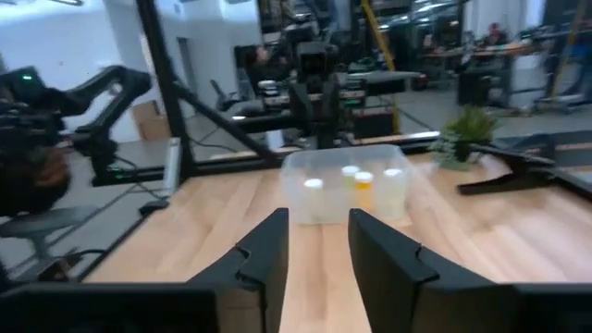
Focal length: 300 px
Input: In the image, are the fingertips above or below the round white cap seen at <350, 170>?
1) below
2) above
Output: 1
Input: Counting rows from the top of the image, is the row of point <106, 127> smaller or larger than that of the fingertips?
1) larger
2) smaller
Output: 2
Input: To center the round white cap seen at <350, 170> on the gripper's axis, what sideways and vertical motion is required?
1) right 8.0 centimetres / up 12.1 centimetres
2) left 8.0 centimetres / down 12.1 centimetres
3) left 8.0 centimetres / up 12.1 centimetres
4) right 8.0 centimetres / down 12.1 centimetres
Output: 4
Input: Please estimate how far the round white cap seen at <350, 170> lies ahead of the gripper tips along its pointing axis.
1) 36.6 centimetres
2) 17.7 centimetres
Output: 1
